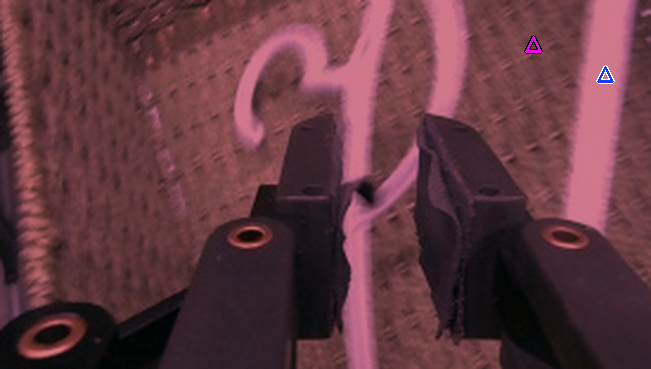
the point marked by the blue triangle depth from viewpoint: 15.5 cm
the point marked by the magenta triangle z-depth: 26.4 cm
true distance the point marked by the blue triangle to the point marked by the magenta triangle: 11.9 cm
